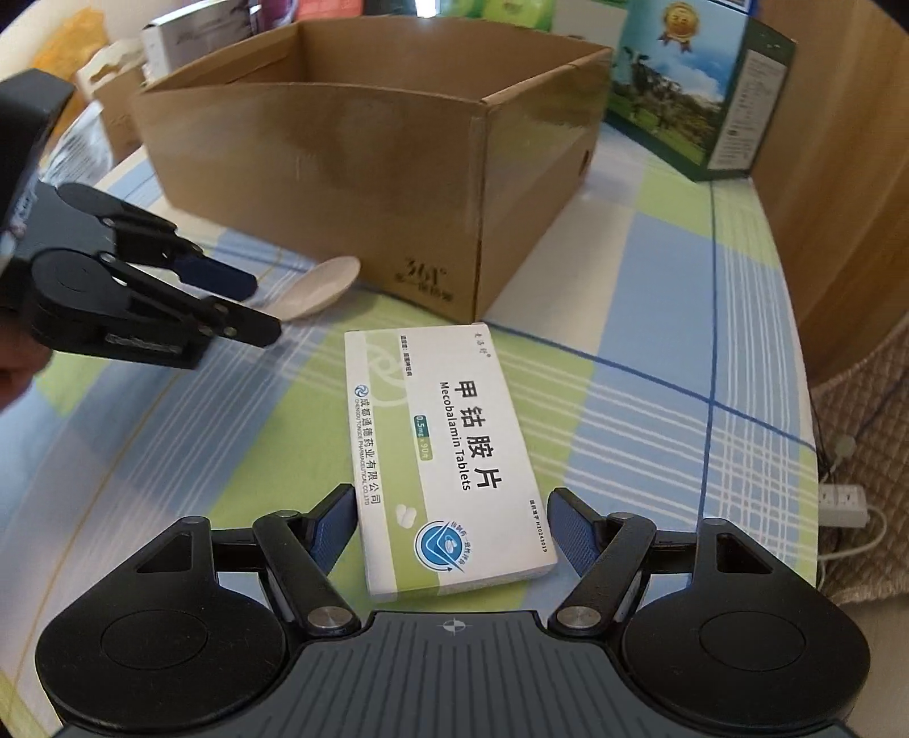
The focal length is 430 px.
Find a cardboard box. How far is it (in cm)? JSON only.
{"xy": [399, 150], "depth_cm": 15.6}
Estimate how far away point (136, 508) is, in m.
0.168
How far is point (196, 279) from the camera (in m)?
0.211
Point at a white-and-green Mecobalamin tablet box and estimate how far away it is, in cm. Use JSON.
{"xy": [453, 514], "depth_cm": 13.4}
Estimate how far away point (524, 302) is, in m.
0.246
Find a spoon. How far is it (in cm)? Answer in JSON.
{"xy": [329, 277], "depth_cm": 23.3}
